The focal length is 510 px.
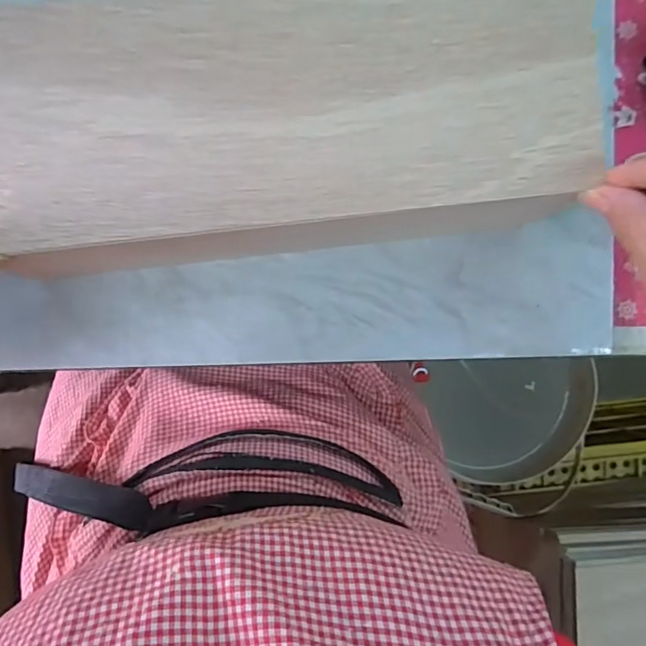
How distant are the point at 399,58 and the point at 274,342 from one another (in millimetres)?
183

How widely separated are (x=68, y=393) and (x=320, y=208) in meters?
0.319

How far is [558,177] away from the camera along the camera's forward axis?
0.289 meters

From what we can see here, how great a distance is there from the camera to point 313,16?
275 millimetres

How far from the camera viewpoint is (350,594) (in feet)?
0.627

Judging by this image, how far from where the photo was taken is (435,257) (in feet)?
1.208

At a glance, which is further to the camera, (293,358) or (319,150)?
(293,358)

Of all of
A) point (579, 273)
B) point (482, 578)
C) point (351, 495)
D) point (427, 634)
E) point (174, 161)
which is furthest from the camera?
point (579, 273)

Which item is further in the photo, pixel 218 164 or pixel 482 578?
pixel 218 164

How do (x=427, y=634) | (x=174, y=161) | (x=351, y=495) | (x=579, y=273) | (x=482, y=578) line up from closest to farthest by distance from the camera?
(x=427, y=634)
(x=482, y=578)
(x=174, y=161)
(x=351, y=495)
(x=579, y=273)

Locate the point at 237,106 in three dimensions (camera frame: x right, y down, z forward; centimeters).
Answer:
(-4.6, -11.1, 27.1)

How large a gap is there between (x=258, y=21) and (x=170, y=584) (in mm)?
268

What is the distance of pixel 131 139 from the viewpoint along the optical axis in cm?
26.3

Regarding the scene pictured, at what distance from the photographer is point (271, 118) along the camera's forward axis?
273mm

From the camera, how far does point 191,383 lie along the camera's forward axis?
406mm

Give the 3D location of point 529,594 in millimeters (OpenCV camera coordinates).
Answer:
(85, 113, 211)

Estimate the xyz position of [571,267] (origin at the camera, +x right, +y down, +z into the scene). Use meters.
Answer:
(0.172, -0.037, 0.380)

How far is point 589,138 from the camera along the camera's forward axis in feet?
0.945

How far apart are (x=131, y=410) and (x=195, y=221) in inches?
7.98

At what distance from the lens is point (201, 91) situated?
26.8 cm

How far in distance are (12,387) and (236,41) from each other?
0.922 meters

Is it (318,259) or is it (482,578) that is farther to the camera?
(318,259)

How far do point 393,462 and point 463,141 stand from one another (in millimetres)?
223
